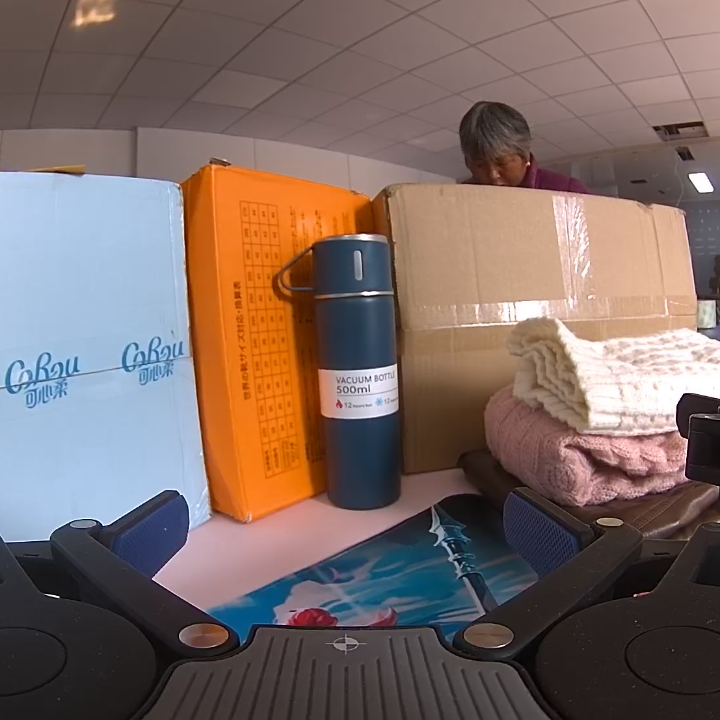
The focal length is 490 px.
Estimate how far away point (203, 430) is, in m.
0.38
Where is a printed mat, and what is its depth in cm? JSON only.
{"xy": [386, 572], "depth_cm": 28.7}
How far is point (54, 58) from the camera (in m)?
2.13
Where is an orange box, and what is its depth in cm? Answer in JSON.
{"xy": [268, 345], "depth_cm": 39.4}
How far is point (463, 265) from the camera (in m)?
0.45
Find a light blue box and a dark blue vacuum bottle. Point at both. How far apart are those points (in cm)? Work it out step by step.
Light blue box: pixel (2, 345), depth ~ 24.6 cm
Dark blue vacuum bottle: pixel (356, 377), depth ~ 38.2 cm
Difference in the image plane ~ 22.3 cm
Depth difference = 38.2 - 24.6 = 13.6 cm
Straight-line distance = sqrt(difference in the image plane**2 + depth difference**2) = sqrt(22.3**2 + 13.6**2) = 26.1 cm
